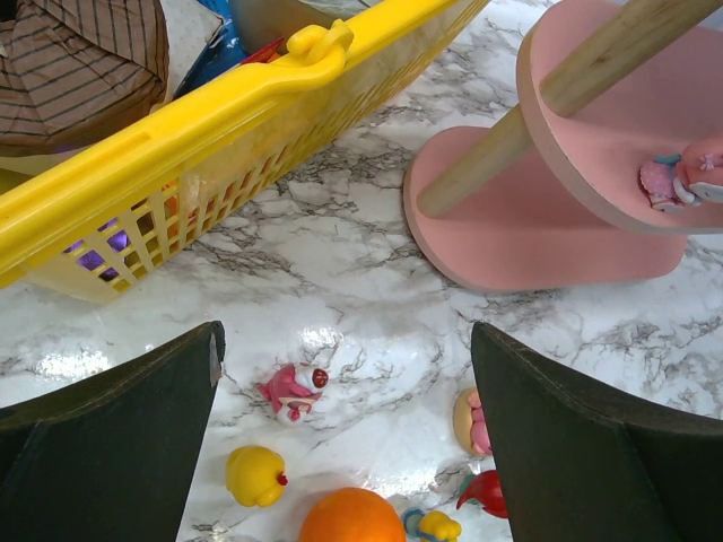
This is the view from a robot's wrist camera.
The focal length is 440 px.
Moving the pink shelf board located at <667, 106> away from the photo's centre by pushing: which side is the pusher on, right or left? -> left
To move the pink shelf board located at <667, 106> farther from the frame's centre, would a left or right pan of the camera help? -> left
